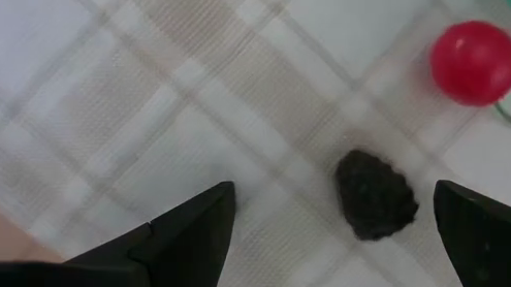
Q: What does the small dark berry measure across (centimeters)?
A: Somewhere near 2.1 cm.
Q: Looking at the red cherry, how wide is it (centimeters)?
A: I'd say 2.5 cm.
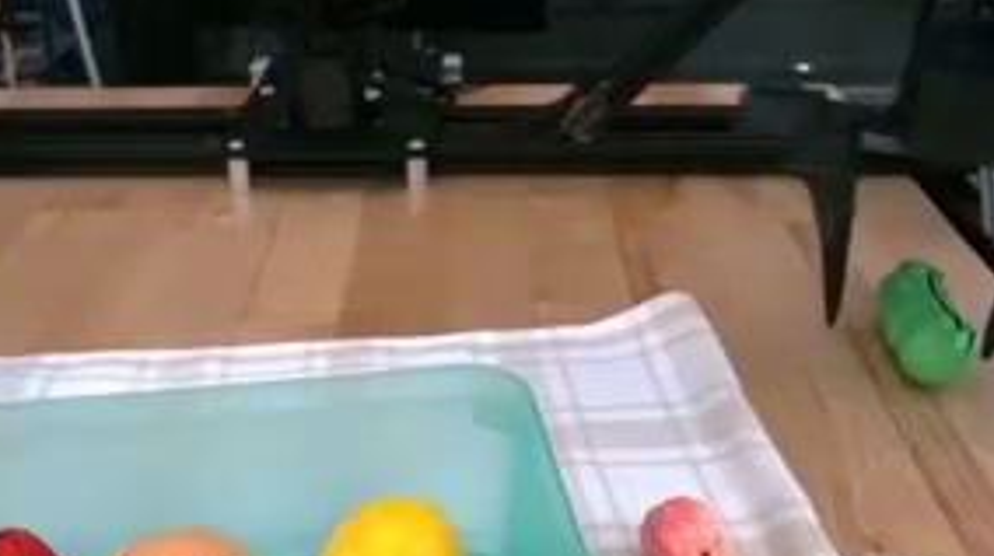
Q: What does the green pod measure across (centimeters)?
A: Somewhere near 3.4 cm.
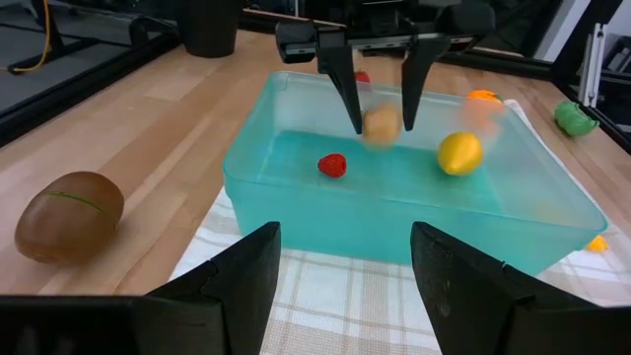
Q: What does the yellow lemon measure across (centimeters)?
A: Somewhere near 4.1 cm.
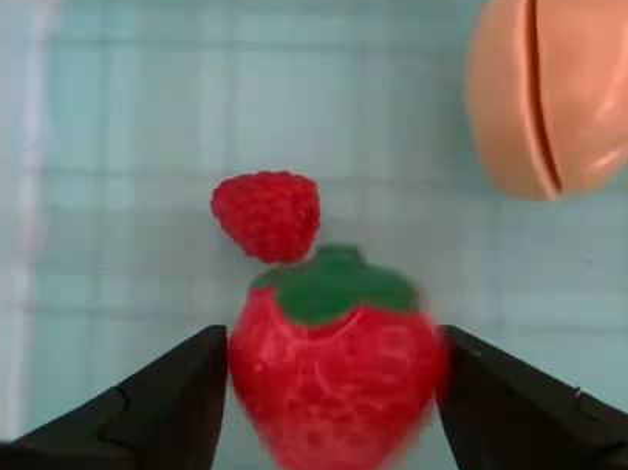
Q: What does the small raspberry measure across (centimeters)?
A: Somewhere near 2.6 cm.
